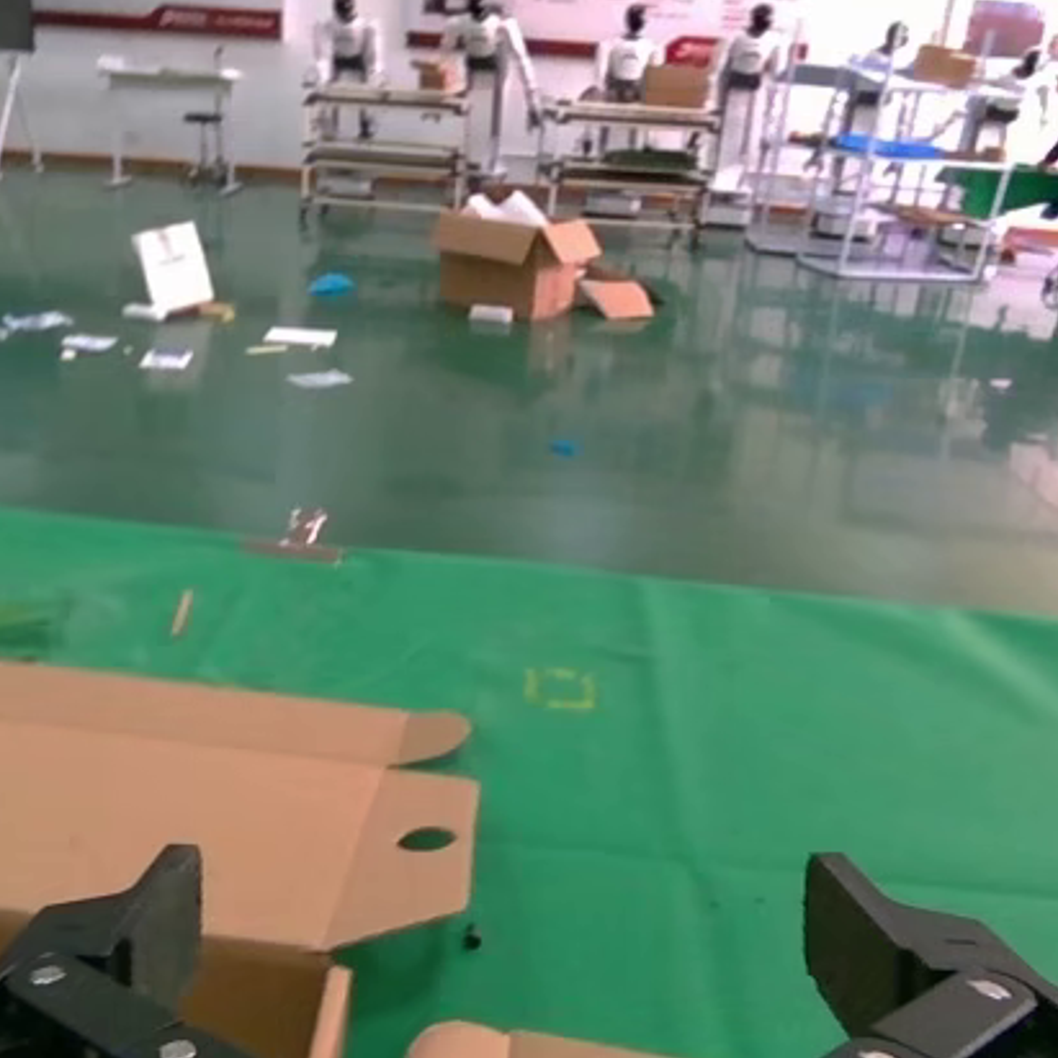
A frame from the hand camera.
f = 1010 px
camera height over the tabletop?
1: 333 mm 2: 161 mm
1: 333 mm

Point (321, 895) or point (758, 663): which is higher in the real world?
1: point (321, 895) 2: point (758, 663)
1: point (321, 895)

